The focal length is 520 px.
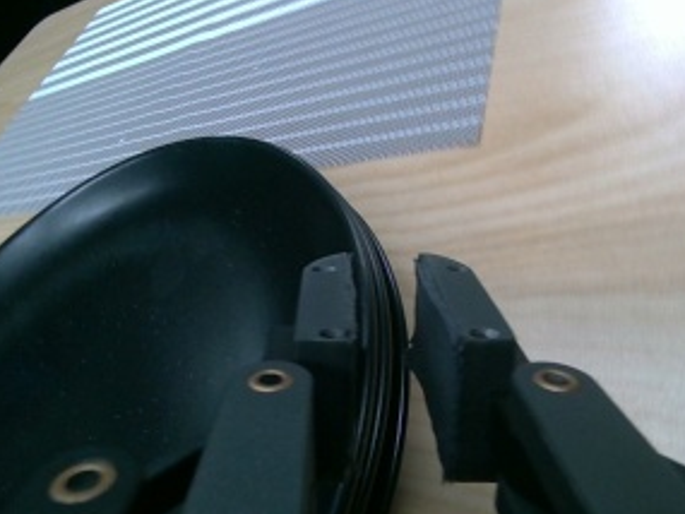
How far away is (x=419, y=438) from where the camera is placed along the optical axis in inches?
5.61

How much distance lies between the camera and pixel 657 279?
0.14 meters

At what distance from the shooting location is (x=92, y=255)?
223mm

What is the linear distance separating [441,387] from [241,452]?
0.04 m

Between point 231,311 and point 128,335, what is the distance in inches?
1.97

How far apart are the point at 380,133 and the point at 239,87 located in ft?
0.41

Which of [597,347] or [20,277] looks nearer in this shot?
[597,347]

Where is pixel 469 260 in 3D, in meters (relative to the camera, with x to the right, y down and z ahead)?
(0.043, 0.001, 0.175)

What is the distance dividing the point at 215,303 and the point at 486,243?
0.10 metres

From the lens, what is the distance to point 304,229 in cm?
16.6

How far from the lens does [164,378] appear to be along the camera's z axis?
0.18m

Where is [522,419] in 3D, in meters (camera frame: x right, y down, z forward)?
(0.023, 0.020, 0.065)

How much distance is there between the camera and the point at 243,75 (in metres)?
0.33

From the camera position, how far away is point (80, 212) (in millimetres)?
226

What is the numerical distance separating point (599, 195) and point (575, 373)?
4.47 inches

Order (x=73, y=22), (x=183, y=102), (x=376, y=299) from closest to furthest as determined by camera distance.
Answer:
(x=376, y=299)
(x=183, y=102)
(x=73, y=22)

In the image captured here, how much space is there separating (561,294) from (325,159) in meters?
0.12

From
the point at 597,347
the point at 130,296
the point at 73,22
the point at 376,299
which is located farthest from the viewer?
the point at 73,22

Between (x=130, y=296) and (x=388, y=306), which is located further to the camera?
(x=130, y=296)

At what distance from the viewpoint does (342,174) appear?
0.23m

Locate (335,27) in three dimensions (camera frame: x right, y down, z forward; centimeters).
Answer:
(-0.4, -13.4, 30.8)

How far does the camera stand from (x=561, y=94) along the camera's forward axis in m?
0.20

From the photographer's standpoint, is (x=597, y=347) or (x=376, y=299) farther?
(x=597, y=347)
